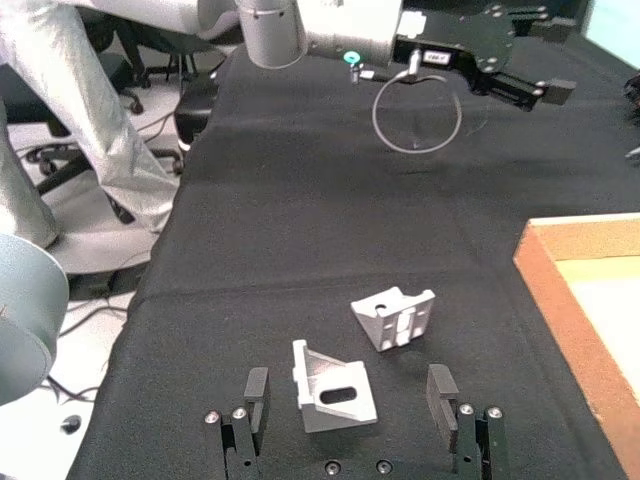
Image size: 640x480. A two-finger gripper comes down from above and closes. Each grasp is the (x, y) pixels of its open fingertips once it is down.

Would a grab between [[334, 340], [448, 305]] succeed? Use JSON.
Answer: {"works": true}

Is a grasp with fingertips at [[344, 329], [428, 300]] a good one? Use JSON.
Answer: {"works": true}

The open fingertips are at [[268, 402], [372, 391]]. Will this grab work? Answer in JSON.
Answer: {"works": true}

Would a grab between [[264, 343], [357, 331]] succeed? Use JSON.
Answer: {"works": false, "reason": "misses"}

